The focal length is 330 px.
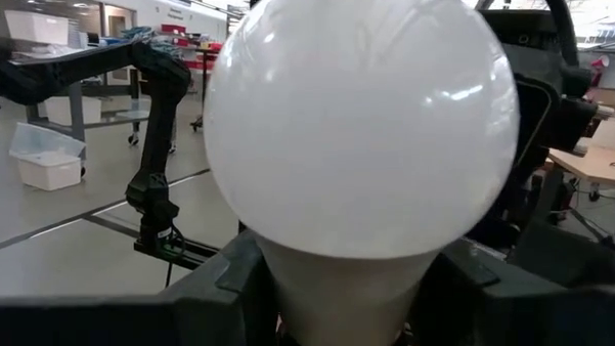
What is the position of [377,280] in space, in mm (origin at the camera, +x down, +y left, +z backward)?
(21, -14, -65)

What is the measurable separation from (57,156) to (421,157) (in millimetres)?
3122

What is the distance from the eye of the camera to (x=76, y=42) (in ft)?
9.26

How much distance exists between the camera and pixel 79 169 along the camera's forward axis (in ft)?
8.34

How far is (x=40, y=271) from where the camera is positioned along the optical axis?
1604 mm

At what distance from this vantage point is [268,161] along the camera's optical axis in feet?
0.19

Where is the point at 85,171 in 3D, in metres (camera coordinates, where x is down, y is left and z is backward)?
(-0.013, 1.932, -2.831)

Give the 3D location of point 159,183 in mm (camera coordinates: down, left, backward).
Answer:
(22, 304, -673)

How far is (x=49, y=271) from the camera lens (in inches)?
63.45

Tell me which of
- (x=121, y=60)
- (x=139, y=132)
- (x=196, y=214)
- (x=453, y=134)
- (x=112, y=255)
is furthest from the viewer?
(x=139, y=132)

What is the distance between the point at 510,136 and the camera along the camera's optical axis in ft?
0.19

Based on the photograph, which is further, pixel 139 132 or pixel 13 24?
pixel 139 132

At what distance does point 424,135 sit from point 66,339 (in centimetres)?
5.5

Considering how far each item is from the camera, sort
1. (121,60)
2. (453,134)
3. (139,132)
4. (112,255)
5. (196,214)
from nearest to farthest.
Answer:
(453,134) → (121,60) → (112,255) → (196,214) → (139,132)

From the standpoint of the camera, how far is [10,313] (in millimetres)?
33

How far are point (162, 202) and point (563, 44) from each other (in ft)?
2.25

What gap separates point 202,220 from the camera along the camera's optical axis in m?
2.24

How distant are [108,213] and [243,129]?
2541 millimetres

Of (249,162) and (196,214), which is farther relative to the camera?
(196,214)

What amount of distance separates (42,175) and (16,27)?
4.302ft

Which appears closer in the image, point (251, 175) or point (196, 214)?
point (251, 175)

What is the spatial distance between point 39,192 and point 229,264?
3029 mm

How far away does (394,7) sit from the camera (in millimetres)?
60
